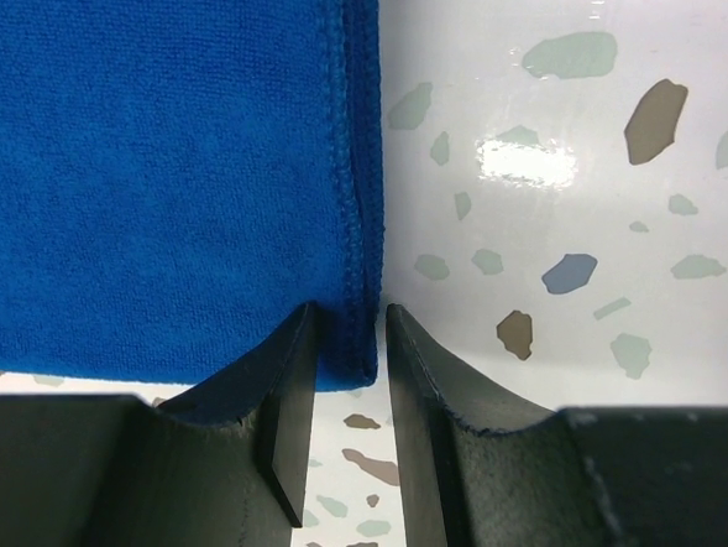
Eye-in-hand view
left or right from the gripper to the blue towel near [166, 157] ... Left.
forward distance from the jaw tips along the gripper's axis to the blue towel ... 19 mm.
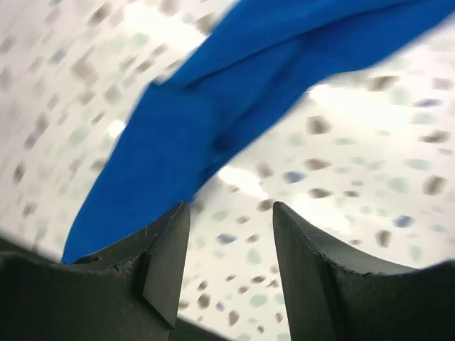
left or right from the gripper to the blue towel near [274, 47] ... Right.
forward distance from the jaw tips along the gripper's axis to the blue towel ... 145 mm.
